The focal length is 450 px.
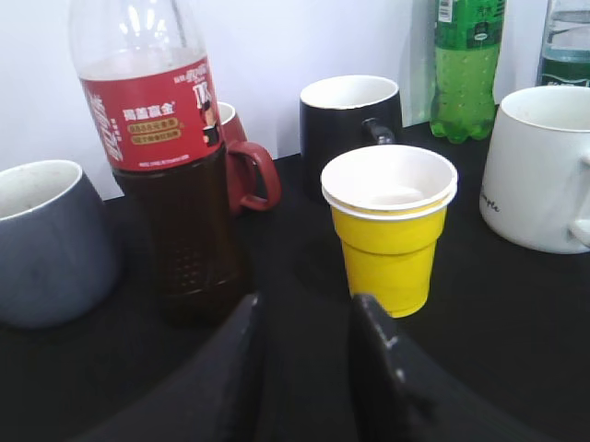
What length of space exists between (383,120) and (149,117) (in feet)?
0.639

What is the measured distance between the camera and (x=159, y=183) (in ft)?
0.751

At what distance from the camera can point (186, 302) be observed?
26.0 cm

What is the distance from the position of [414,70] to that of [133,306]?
0.367 m

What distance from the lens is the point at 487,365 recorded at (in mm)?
232

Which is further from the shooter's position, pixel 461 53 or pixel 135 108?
pixel 461 53

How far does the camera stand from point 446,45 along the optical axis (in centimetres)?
42.5

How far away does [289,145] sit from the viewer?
475mm

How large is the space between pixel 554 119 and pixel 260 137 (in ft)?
0.860

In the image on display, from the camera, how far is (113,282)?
309mm

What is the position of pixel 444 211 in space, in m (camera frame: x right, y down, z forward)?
(0.078, 0.003, 0.238)

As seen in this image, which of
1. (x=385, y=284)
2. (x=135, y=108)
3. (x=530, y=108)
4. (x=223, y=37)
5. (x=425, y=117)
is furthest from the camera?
(x=425, y=117)

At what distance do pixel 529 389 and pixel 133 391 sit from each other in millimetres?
199

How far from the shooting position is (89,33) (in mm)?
206

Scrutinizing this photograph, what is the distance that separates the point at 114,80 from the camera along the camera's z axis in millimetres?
203

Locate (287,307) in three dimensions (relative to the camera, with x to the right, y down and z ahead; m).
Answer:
(-0.005, 0.063, 0.283)

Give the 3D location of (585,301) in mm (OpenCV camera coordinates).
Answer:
(166, 55, 261)

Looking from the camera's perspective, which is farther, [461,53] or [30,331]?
[461,53]

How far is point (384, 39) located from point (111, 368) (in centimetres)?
38.4

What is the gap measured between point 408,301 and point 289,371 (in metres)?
0.079

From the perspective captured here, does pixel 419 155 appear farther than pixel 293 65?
No

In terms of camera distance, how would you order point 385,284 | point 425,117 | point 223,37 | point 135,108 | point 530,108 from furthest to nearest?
point 425,117
point 223,37
point 530,108
point 385,284
point 135,108

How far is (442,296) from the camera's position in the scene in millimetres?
276
